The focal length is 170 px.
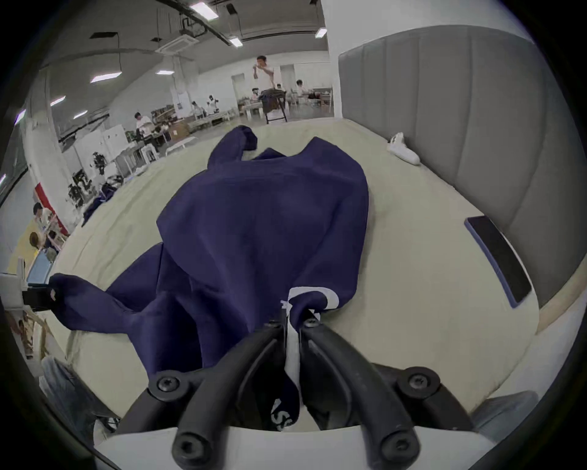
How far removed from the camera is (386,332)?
0.126 m

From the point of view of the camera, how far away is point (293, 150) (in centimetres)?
44.2

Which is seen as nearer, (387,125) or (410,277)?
(410,277)

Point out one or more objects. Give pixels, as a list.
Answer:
- shirt (263, 222)

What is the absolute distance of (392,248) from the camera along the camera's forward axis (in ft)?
0.614

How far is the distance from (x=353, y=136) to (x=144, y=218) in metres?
0.659

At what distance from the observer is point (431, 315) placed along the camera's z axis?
0.407ft

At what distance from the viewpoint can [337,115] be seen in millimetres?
1140

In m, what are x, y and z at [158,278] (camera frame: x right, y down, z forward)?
(-0.177, 0.056, 0.179)

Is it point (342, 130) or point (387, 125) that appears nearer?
point (387, 125)

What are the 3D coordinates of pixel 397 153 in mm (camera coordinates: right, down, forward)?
(267, -210, 363)

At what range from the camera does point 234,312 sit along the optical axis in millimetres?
150

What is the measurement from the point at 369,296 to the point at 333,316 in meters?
0.041

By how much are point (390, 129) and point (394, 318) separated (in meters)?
0.564

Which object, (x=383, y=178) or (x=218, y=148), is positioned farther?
(x=218, y=148)

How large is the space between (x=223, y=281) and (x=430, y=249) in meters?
0.249

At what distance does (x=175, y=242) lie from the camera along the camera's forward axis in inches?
7.64

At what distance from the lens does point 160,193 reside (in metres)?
0.399
